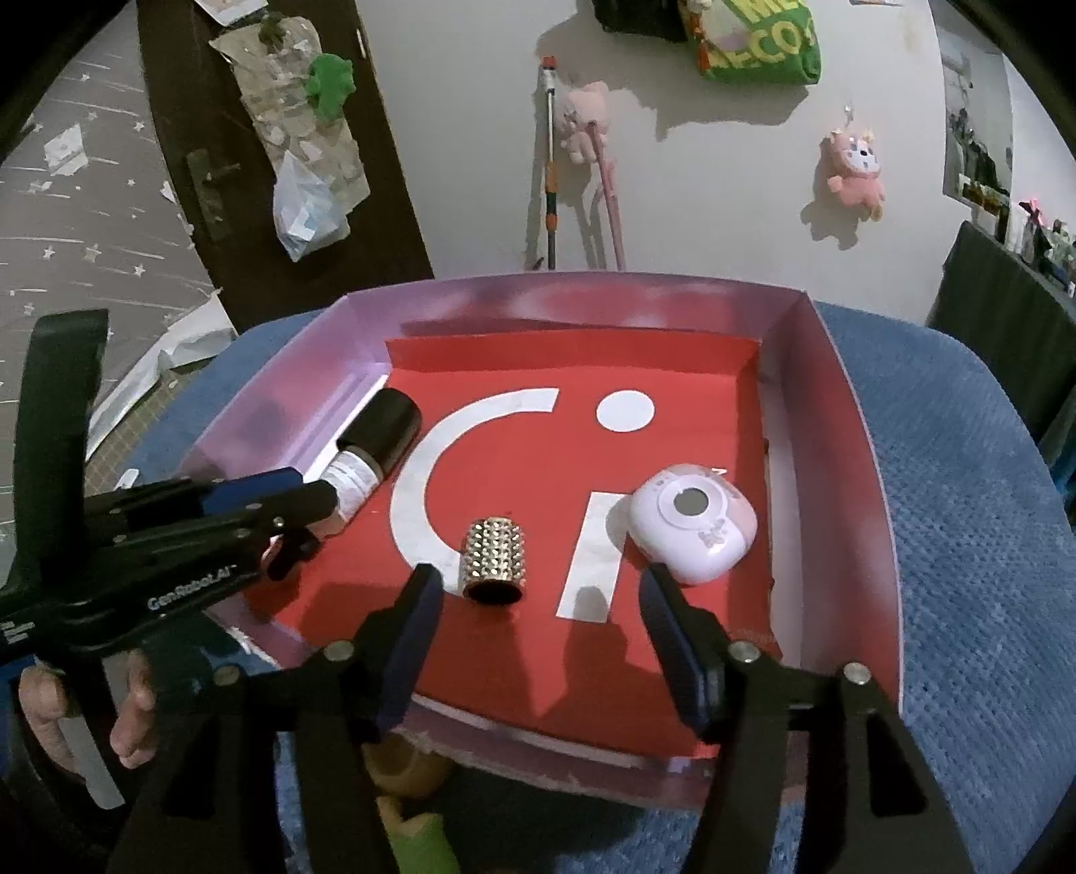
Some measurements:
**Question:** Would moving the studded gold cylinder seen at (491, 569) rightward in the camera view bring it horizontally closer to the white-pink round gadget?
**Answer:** yes

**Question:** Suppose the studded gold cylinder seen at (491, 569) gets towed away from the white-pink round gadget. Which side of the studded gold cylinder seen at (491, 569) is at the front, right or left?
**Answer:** left

